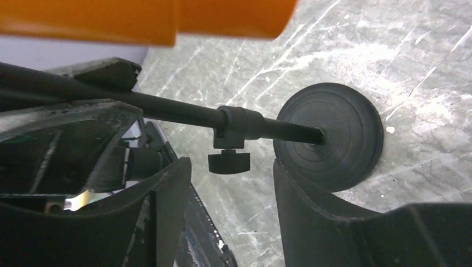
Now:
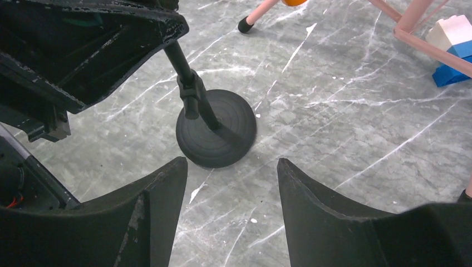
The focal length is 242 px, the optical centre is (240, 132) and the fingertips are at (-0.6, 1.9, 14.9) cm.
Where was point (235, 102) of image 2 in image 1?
[348, 105]
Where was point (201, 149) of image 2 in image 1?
[299, 169]
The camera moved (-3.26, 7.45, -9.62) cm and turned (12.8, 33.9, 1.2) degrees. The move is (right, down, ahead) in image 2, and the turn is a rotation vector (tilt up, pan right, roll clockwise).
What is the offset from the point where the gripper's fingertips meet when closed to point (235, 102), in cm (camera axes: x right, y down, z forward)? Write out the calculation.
In image 1: (348, 105)
Lens distortion: small
With the camera's turn undone = (348, 105) rotated by (-12.8, -33.9, -1.2) degrees = (197, 160)
Parallax in y = 160 - 102 = 58 px
Pixels from centre = 160 - 132 = 28 px
Depth = (focal length · move down - pixels from centre · move ahead) / parallax = (242 · 7.45 - 28 · (-9.62)) / 58 = (1802.9 - (-269.36)) / 58 = 2072.26 / 58 = 35.7 cm
Right of the camera = (x - centre x) · depth / focal length = (235 - 240) · 35.7 / 242 = -0.7 cm
Down from the camera = (y - centre y) · depth / focal length = (102 - 132) · 35.7 / 242 = -4.4 cm
From the fingertips = (right, down, depth) - fingertips = (-0.7, -4.4, 35.7) - (-0.6, 1.9, 14.9) = (-0.1, -6.3, 20.8) cm
Would the fingertips close on that exact spot? no
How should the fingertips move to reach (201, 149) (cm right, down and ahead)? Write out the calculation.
In image 1: (299, 169)
Lens distortion: small
With the camera's turn undone = (299, 169) rotated by (-12.8, -33.9, -1.2) degrees = (151, 232)
Parallax in y = 232 - 149 = 83 px
Pixels from centre = 232 - 132 = 100 px
Depth = (focal length · move down - pixels from centre · move ahead) / parallax = (242 · 7.45 - 100 · (-9.62)) / 83 = (1802.9 - (-962)) / 83 = 2764.9 / 83 = 33.3 cm
Right of the camera = (x - centre x) · depth / focal length = (201 - 240) · 33.3 / 242 = -5.4 cm
Down from the camera = (y - centre y) · depth / focal length = (149 - 132) · 33.3 / 242 = 2.3 cm
From the fingertips = (right, down, depth) - fingertips = (-5.4, 2.3, 33.3) - (-0.6, 1.9, 14.9) = (-4.8, 0.4, 18.4) cm
Would the fingertips close on that exact spot? no
